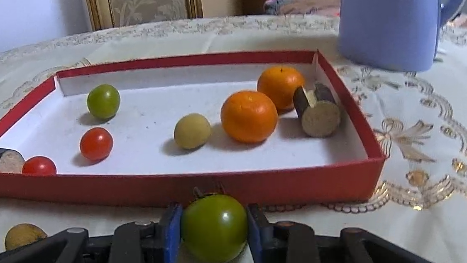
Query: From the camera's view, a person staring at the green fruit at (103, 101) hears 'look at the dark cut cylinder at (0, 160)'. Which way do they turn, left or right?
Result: left
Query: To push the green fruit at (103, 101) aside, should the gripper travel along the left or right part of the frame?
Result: left
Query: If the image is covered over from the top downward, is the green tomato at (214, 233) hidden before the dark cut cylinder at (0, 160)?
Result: no
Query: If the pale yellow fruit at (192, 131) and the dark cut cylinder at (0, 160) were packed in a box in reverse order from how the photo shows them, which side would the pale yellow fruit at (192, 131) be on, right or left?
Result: left
